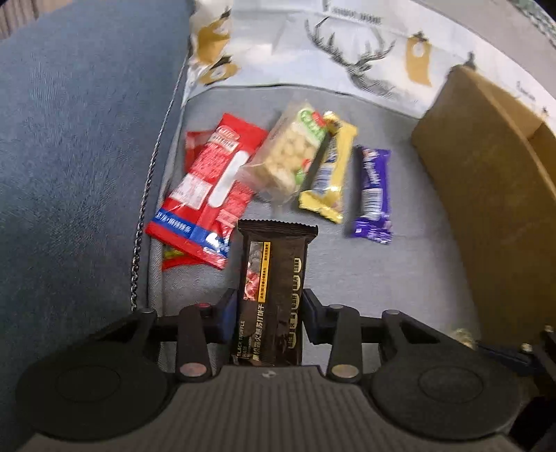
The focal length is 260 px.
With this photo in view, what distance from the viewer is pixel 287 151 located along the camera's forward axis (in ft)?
0.662

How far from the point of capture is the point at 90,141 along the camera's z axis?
0.295ft

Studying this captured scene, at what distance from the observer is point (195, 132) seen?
9.07 inches

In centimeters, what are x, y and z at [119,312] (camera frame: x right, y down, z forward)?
(-8.0, 4.1, 11.6)

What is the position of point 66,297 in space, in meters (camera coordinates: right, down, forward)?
(-0.076, 0.023, 0.072)

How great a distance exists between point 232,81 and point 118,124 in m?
0.228

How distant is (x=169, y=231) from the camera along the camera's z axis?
18.1 cm

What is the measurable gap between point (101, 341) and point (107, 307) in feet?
0.134

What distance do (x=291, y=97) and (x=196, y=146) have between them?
14.0 cm

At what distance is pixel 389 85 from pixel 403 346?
0.428 metres

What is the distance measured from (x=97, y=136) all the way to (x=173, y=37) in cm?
19.3

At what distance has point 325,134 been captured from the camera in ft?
0.769

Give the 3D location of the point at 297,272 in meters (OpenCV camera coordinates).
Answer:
(0.015, 0.021, 0.144)

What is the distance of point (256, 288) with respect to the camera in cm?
14.0

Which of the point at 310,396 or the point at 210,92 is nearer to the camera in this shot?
the point at 310,396

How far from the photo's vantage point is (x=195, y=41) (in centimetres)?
28.8

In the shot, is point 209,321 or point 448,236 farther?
point 448,236

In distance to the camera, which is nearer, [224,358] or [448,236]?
[224,358]

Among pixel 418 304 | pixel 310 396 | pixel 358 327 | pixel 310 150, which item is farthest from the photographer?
pixel 310 150

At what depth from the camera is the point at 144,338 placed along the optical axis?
7.2 centimetres

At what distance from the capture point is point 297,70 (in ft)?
1.062

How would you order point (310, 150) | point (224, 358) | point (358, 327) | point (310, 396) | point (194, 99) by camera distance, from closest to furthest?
point (310, 396) < point (358, 327) < point (224, 358) < point (310, 150) < point (194, 99)

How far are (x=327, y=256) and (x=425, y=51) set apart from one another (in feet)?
1.624
